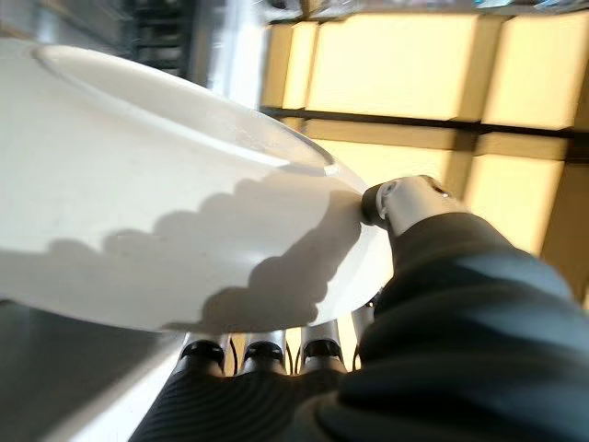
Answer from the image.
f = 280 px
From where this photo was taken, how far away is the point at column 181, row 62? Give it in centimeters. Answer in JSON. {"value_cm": 27.3}
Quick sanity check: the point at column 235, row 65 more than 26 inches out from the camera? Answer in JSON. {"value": false}
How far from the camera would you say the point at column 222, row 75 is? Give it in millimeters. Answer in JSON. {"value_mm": 304}
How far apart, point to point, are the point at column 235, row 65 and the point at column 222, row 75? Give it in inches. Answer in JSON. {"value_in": 0.9}
